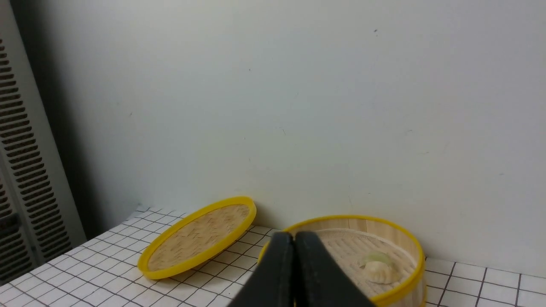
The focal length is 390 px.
From the camera, how far is the louvred grey panel @ (25,170)? Tell me briefly. -> 114.4 centimeters or so.
What's the distance to the surface at (340,93) from the camera position? Tell me briefly. -> Depth: 67.3 centimeters.
quick q: the surface at (351,76) farther from cam than the surface at (172,181)? Write 1 for yes and 0 for no. -> 0
So is the surface at (338,53) further from the camera than 100 centimeters, would you say? Write 1 for yes and 0 for no. -> 0
From where the camera stands, is the surface at (220,88) or the surface at (451,70) closer? Tell me briefly. -> The surface at (451,70) is nearer the lens.
From the louvred grey panel @ (25,170), how far is the surface at (220,88)? Tell me briefly. -> Around 72.8 centimeters, point to point.
How far is the surface at (172,181) from the surface at (338,53)? Tell me briefly. -> Somewhere around 58.9 centimeters.
Measure the straight-line distance from the surface at (351,76) to the surface at (340,93). Tell me briefly. -> Looks like 3.5 centimeters.
